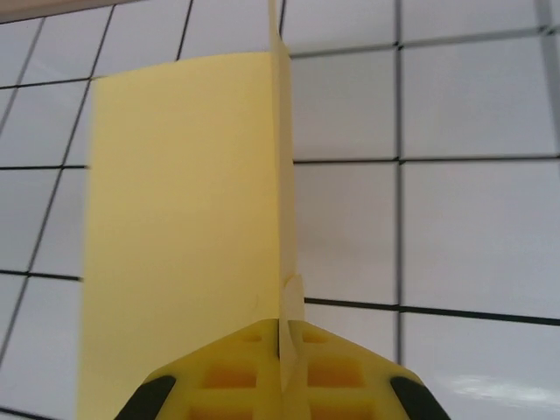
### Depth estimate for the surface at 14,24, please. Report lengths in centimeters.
42.0

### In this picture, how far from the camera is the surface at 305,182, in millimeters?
254

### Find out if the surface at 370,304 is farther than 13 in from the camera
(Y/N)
N

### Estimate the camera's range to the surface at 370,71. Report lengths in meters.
0.270

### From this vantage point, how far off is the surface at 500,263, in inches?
8.1

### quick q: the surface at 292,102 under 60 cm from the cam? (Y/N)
Y

